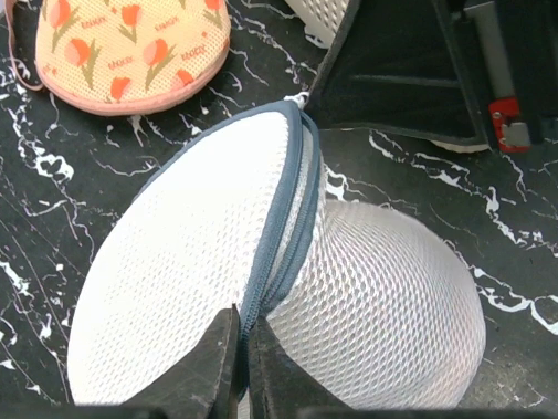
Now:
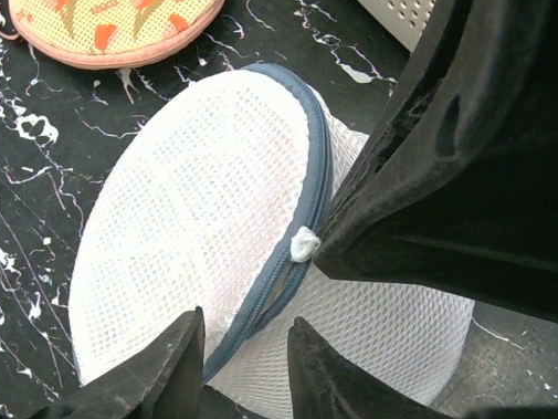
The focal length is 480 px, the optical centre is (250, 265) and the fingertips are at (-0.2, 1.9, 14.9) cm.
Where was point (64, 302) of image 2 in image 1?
[70, 325]
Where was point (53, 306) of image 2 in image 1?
[63, 327]
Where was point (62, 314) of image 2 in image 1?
[68, 336]
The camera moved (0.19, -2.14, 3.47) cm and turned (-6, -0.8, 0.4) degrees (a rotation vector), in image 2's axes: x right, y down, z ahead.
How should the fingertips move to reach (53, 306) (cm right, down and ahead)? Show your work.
Same point in image 1: (63, 327)
Lens distortion: small
Without the rotation = (63, 327) rotated by (6, 0.8, -0.4) degrees = (72, 277)
Parallax in y = 277 - 306 = -29 px
Pixels from centre = 277 - 265 = 12 px
Depth = (focal length * move down - pixels from centre * move ahead) / parallax = (480 * (-2.14) - 12 * 3.47) / (-29) = (-1027.2 - 41.64) / (-29) = -1068.84 / (-29) = 36.9 cm
Right of the camera = (x - centre x) * depth / focal length = (53 - 250) * 36.9 / 480 = -15.1 cm
Down from the camera = (y - centre y) * depth / focal length = (306 - 265) * 36.9 / 480 = 3.2 cm
Offset = (right, down, depth) - fingertips = (-15.1, 3.2, 36.9) - (-0.2, 1.9, 14.9) = (-14.9, 1.3, 22.0) cm
Between the fingers? no
